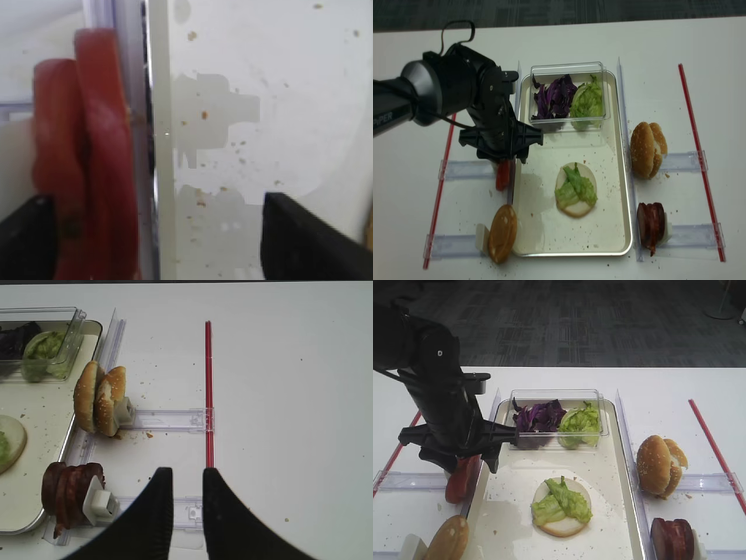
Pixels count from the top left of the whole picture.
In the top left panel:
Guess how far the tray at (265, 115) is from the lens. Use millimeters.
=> 176mm from the camera.
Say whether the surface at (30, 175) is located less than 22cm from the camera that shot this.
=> Yes.
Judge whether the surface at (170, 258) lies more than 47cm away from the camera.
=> No.
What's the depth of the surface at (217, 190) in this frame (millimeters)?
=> 183mm.
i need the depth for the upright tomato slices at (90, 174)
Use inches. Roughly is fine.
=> 5in from the camera.
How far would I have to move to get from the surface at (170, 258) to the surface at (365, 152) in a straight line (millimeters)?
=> Estimated: 98mm.
